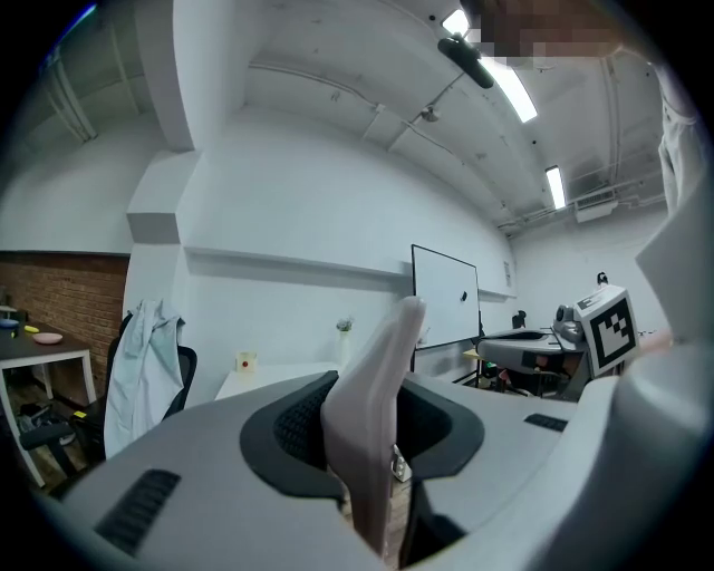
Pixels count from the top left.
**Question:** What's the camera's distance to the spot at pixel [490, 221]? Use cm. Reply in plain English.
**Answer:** The camera is separated from the spot at pixel [490, 221] by 299.9 centimeters.

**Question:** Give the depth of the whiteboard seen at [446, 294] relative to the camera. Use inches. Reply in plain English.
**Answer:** The whiteboard seen at [446, 294] appears at a camera distance of 60.8 inches.

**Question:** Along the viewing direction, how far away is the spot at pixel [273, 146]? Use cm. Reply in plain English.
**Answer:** The z-distance from the camera to the spot at pixel [273, 146] is 112.6 centimeters.

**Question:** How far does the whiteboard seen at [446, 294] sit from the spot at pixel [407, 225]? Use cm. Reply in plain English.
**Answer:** As the crow flies, the spot at pixel [407, 225] to the whiteboard seen at [446, 294] is 81.0 centimeters.

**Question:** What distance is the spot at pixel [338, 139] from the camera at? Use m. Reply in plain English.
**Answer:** Seen from the camera, the spot at pixel [338, 139] lies at a depth of 1.450 meters.

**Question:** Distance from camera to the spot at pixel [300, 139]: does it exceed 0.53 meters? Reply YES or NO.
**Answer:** YES

